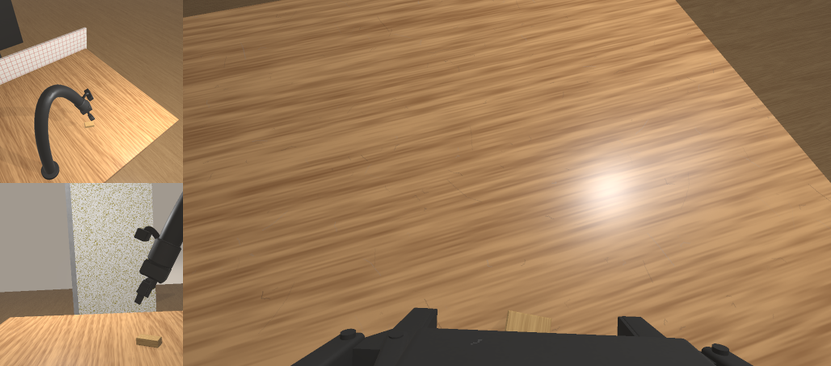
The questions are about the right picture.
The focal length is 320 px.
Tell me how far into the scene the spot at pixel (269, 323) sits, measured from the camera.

Approximately 23.3 cm.

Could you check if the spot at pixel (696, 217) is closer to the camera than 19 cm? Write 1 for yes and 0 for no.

0

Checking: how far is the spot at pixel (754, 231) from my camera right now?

Approximately 26.2 cm.

